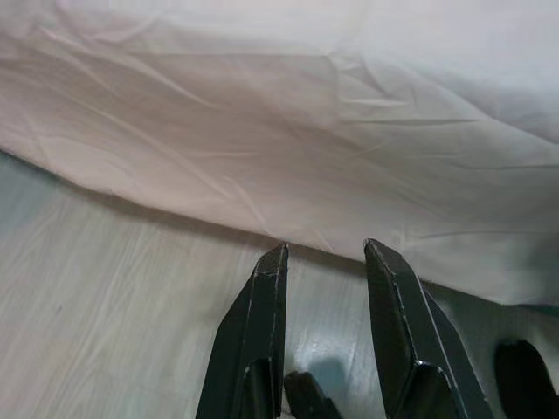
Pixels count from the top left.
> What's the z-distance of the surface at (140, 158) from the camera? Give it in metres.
I'd estimate 0.361 m.
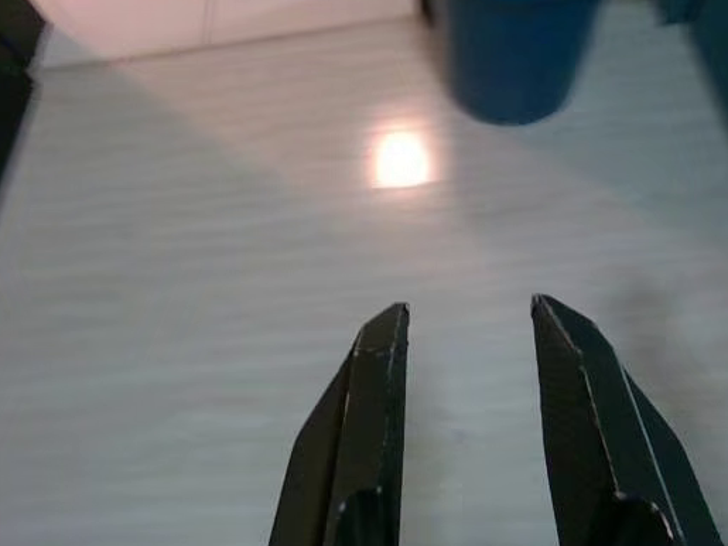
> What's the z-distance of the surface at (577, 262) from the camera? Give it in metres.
I'd estimate 0.760 m.
